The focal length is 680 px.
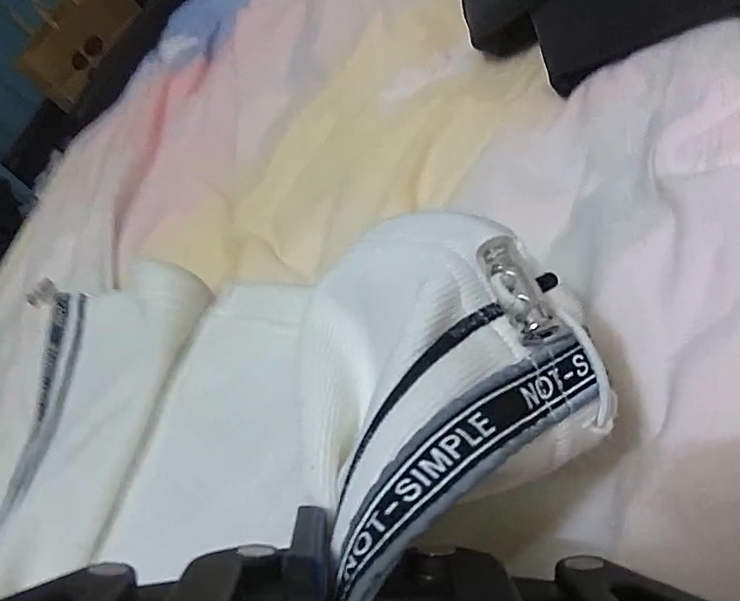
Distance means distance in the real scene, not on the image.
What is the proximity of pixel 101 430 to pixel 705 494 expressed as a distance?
11.11 inches

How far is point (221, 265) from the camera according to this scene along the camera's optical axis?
385 mm

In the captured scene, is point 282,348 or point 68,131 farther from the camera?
point 68,131

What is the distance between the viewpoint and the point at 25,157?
5.085ft

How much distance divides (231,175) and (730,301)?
33.3cm

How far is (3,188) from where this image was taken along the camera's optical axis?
4.124ft

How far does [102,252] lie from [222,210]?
145 mm

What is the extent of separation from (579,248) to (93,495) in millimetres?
244

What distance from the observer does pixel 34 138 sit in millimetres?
1573

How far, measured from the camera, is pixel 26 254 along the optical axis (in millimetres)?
620

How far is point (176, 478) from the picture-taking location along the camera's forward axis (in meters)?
0.28

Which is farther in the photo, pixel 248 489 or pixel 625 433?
pixel 248 489

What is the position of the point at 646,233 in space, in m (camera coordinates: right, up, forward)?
(0.092, 0.023, 0.213)

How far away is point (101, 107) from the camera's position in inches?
41.35

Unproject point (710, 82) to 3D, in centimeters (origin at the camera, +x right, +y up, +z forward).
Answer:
(12.6, 8.3, 22.2)

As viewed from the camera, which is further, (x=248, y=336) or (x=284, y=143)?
(x=284, y=143)

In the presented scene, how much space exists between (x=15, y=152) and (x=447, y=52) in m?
1.56

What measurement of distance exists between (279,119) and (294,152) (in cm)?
4.9

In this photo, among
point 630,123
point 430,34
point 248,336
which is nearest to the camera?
point 630,123

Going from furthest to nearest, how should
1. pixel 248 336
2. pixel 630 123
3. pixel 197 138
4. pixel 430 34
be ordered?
1. pixel 197 138
2. pixel 430 34
3. pixel 248 336
4. pixel 630 123

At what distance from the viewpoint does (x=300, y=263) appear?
33.8 centimetres

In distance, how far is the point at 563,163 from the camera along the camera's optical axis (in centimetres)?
25.7

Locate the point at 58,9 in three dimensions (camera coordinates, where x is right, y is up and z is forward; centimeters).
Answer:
(-73.0, 71.4, 140.5)
